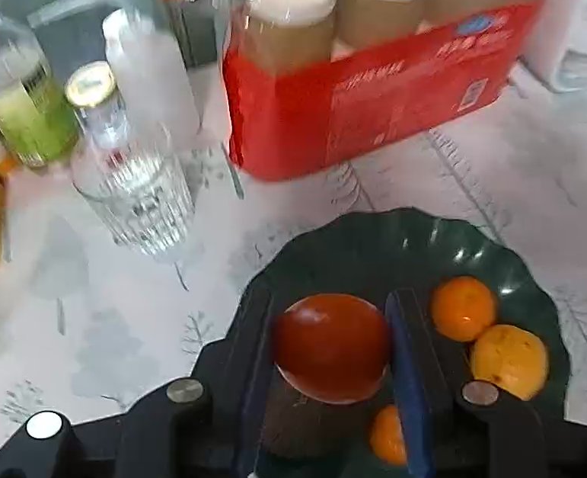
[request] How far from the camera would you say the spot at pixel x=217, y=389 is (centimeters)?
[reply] Approximately 8.5 centimeters
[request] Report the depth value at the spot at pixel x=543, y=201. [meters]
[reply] Approximately 0.378 meters
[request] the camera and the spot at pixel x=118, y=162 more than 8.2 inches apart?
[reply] Yes
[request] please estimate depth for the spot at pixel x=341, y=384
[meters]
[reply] Approximately 0.109 meters
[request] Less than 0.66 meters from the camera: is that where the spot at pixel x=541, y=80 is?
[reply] Yes
